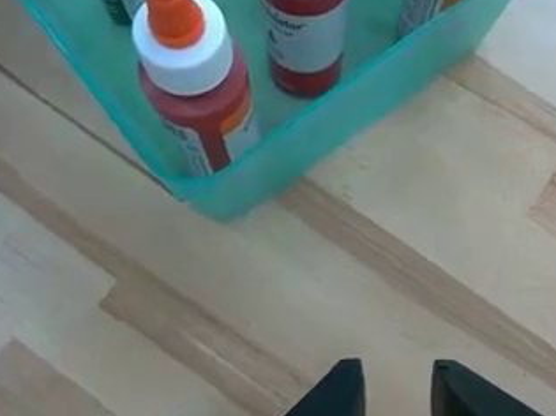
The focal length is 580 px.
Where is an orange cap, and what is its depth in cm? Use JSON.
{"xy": [173, 11], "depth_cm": 15.3}
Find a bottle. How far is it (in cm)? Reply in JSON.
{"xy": [193, 76], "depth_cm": 16.7}
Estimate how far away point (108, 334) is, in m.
0.241
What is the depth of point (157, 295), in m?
0.246
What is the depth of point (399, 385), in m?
0.245
